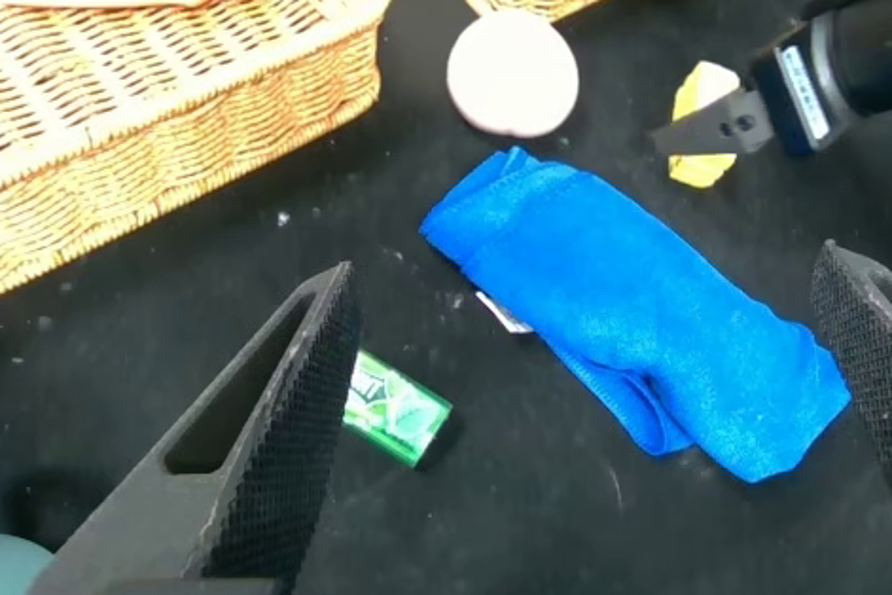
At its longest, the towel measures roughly 20 cm.
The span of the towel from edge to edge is 8 cm.
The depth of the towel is 26 cm.
